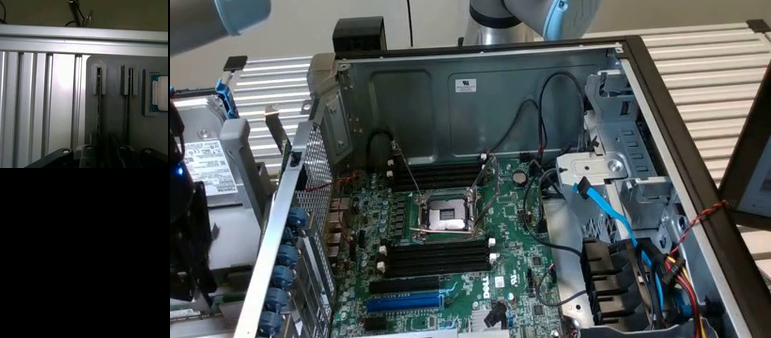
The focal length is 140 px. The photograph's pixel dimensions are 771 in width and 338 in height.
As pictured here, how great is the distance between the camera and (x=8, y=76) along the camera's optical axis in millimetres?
201

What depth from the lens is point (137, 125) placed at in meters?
0.170

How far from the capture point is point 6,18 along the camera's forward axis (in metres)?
1.091

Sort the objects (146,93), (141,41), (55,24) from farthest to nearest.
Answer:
(55,24), (141,41), (146,93)

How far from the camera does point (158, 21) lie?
1018 mm

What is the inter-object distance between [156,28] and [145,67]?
1.049 meters

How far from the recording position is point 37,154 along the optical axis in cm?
19.3

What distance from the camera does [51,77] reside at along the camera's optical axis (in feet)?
0.640

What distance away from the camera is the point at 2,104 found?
0.201 metres

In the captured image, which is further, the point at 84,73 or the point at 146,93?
the point at 84,73

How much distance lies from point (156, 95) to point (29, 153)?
0.613 ft

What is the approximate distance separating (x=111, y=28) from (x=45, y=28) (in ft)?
0.299

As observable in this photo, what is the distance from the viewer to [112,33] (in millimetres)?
185

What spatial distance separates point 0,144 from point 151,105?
0.695 ft

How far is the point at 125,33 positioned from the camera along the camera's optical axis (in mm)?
183

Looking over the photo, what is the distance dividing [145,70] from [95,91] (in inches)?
2.70

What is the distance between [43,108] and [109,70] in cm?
10.5

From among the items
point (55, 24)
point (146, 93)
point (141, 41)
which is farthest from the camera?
point (55, 24)

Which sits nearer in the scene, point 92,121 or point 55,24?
point 92,121

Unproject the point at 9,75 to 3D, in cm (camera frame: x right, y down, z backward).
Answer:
(-10.6, -1.3, -20.1)

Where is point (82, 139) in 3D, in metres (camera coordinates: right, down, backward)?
(-0.002, 0.076, -0.186)

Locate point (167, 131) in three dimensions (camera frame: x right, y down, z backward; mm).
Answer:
(107, 61, -167)
